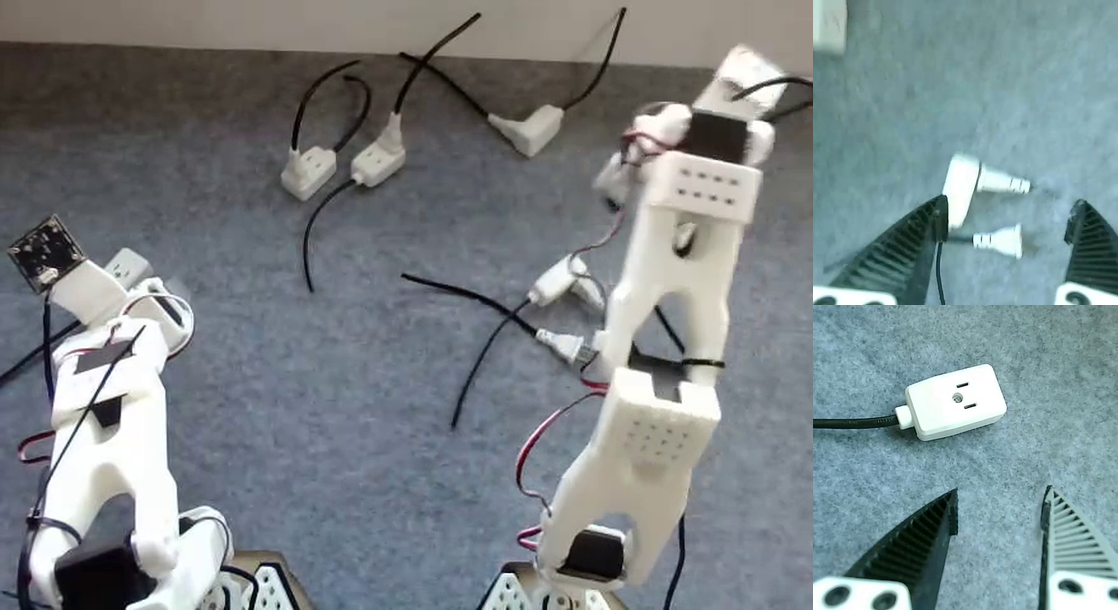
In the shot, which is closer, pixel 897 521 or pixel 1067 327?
pixel 897 521

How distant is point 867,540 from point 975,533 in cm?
5.6

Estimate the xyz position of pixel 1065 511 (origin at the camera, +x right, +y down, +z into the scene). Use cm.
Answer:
(3.8, 2.1, 10.8)

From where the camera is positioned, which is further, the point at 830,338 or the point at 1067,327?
the point at 1067,327

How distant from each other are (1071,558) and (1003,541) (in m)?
0.077

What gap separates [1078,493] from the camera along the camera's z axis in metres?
0.173

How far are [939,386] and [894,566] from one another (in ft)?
0.313

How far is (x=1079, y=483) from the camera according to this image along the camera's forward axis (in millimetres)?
175

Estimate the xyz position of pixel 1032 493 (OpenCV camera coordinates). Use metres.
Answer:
(0.039, 0.021, 0.168)

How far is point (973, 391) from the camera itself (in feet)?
0.504

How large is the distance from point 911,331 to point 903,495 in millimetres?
99

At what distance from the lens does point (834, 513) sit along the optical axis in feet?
0.484

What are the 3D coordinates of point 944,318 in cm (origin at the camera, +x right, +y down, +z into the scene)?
(-1.3, -8.7, 18.2)

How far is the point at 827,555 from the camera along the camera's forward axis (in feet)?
0.469

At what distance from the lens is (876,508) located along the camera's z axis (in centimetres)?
15.2

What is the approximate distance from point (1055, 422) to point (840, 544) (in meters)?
0.141

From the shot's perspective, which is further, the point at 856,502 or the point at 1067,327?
the point at 1067,327

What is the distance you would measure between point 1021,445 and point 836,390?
0.359 feet

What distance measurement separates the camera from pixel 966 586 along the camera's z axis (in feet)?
0.496

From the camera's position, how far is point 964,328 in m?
0.183

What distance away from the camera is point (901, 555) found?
0.300 ft
